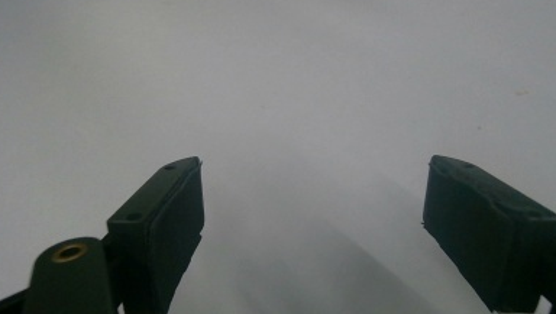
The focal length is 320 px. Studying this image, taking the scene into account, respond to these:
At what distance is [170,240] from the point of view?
0.071m

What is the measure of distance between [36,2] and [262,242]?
9.96 inches

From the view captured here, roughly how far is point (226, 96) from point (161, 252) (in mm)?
119

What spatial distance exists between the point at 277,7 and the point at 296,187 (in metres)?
0.155

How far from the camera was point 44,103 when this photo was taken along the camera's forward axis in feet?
0.559

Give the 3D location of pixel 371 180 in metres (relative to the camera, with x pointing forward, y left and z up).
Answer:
(0.140, -0.042, -0.010)

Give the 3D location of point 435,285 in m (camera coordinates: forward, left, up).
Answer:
(0.113, -0.057, -0.047)

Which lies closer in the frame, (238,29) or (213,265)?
(213,265)

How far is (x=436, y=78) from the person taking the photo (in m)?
0.183

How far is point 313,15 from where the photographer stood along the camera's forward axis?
0.226 meters

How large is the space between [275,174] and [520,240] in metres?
0.094

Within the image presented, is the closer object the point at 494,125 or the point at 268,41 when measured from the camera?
the point at 494,125

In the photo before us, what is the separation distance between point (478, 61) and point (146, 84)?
7.98 inches

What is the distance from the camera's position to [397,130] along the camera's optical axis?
0.517ft

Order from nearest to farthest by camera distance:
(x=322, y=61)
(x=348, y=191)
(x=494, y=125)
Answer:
(x=348, y=191) → (x=494, y=125) → (x=322, y=61)

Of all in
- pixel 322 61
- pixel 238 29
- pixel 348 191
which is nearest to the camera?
pixel 348 191

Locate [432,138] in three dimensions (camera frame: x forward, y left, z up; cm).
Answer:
(15.5, -7.7, 0.9)

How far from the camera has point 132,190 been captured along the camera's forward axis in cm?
13.8

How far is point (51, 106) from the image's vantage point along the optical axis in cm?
16.9

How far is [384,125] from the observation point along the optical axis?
160 millimetres

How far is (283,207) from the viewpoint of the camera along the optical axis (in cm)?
13.2

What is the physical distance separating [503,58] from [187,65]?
0.199 meters
